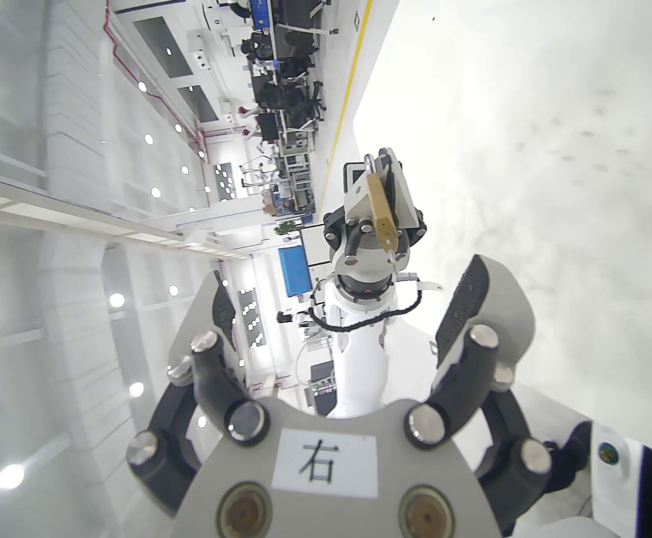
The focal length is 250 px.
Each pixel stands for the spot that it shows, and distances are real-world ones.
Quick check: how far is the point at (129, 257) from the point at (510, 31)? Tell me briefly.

Around 15.4 ft, point to point.

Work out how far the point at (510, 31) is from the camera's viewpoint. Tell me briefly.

Looks like 0.7 ft.

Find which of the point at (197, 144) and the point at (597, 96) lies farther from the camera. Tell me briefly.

The point at (197, 144), I'd say.

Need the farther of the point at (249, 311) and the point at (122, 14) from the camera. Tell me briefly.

the point at (249, 311)

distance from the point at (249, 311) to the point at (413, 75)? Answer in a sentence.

That's roughly 21.4 ft.

